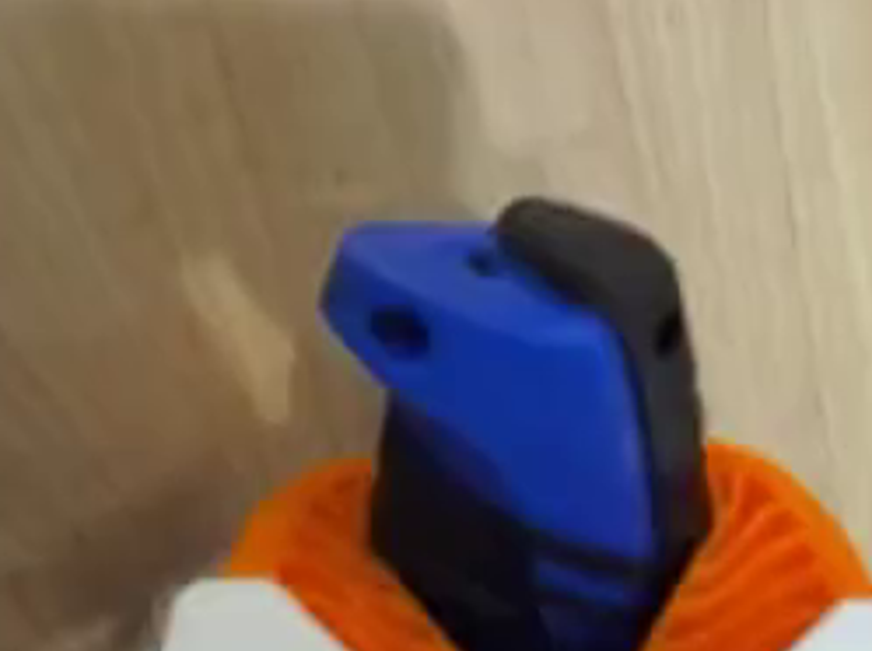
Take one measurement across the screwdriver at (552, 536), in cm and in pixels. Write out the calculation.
True size ~ 4.3 cm
Edge pixels: (391, 570), (710, 503)
Size in the image = sqrt((710 - 391)**2 + (570 - 503)**2) = 326 px
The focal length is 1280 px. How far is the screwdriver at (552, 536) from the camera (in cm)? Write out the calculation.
Distance from the camera = focal length * true size / size in the image = 1280 * 4.3 / 326 = 16.9 cm
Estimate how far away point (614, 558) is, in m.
0.165
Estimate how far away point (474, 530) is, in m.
0.166
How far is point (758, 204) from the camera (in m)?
0.255
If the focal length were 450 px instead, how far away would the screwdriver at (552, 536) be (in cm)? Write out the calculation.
Distance from the camera = focal length * true size / size in the image = 450 * 4.3 / 326 = 5.9 cm
